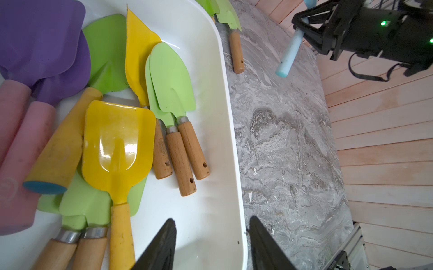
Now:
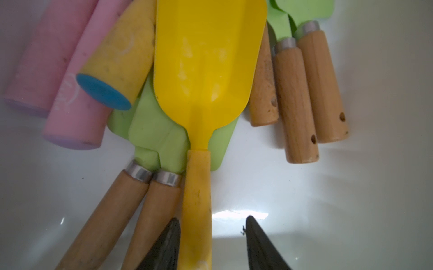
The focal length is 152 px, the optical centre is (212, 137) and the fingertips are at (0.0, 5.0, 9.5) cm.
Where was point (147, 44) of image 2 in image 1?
[78, 149]
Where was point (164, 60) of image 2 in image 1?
[90, 155]
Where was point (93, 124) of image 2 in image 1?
[31, 210]
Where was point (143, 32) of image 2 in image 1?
[75, 142]
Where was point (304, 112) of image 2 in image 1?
[184, 166]
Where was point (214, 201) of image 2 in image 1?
[135, 236]
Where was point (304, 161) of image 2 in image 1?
[188, 194]
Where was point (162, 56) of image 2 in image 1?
[88, 152]
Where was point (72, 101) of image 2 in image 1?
[12, 198]
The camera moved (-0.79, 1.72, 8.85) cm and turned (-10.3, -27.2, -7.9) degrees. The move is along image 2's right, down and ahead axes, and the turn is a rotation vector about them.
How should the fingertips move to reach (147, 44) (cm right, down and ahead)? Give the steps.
Match in image 1: (78, 149)
Lens distortion: small, but non-square pixels can throw off triangulation
Depth ~ 8.1 cm
Right of the camera ~ -3.5 cm
Down from the camera ~ -4.7 cm
From the fingertips = (right, down, depth) - fingertips = (-3.5, -4.7, 8.1) - (0.0, 5.0, 9.5) = (-3.5, -9.7, -1.4) cm
Between the fingers? no
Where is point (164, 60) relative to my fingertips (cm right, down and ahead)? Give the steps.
Match in image 1: (90, 155)
Lens distortion: small, but non-square pixels can throw off triangulation
Depth ~ 8.8 cm
Right of the camera ~ -2.8 cm
Down from the camera ~ -4.2 cm
From the fingertips = (right, down, depth) - fingertips = (-2.8, -4.2, 8.8) - (0.0, 5.0, 9.5) = (-2.8, -9.2, -0.7) cm
Between the fingers? no
